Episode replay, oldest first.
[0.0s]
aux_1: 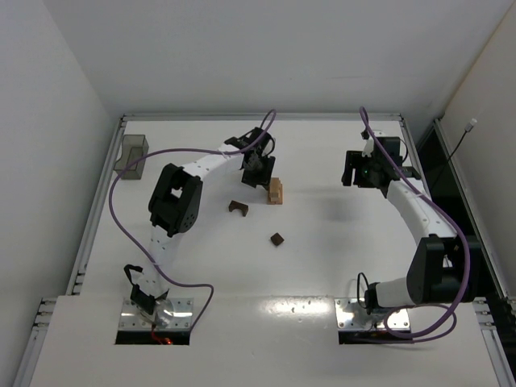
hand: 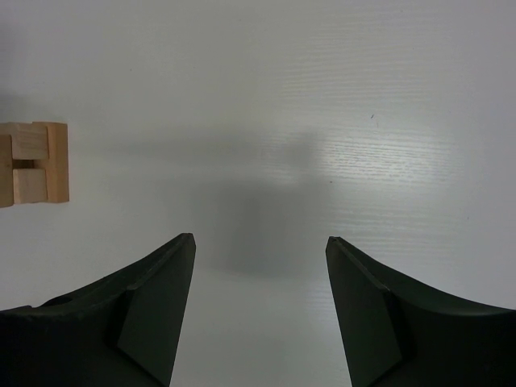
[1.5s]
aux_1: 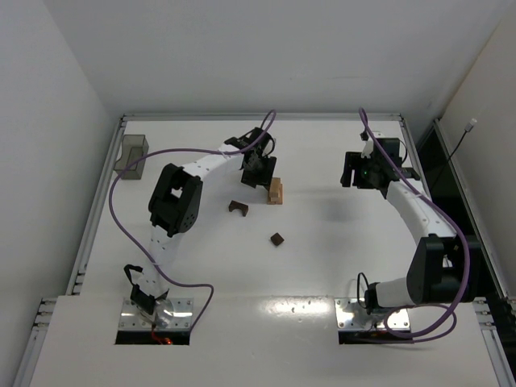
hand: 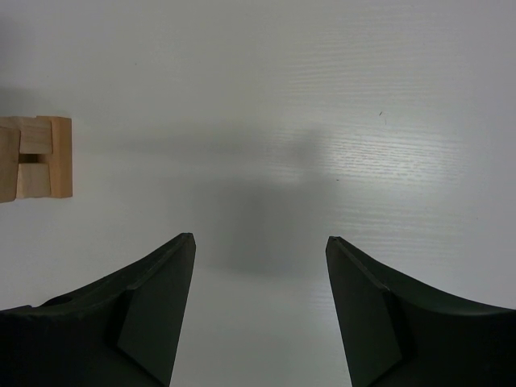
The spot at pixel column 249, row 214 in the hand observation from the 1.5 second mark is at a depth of 280 millimetres.
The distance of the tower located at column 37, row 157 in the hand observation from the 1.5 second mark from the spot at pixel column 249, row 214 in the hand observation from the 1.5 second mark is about 202 millimetres.
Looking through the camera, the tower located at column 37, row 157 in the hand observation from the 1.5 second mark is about 285 millimetres away.
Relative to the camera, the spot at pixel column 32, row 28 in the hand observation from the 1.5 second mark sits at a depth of 289 millimetres.
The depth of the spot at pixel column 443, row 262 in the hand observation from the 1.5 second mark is 262 millimetres.
